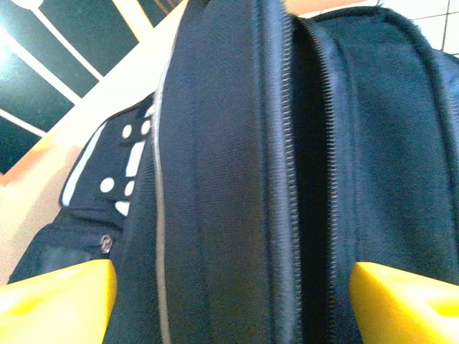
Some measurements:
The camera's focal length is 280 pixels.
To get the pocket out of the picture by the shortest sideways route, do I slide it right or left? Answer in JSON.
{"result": "left"}
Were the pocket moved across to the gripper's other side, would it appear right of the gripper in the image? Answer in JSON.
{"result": "yes"}
